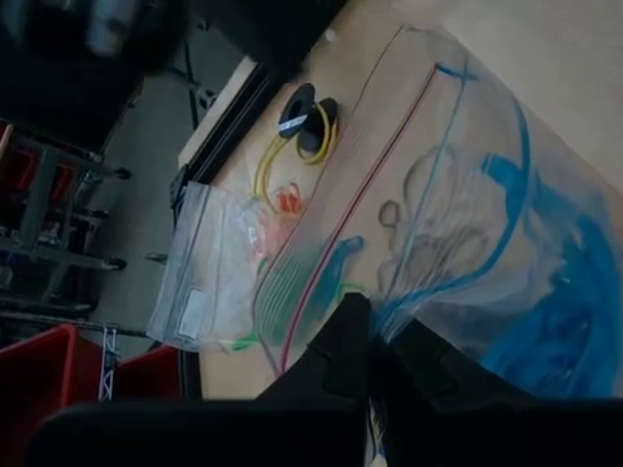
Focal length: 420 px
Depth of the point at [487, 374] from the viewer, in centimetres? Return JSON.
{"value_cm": 6.3}
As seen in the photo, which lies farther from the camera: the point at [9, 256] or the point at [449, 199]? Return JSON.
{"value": "point at [9, 256]"}
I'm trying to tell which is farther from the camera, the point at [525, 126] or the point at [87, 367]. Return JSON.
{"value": "point at [87, 367]"}
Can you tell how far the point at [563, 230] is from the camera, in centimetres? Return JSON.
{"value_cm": 24.5}
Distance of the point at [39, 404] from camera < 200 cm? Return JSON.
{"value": true}
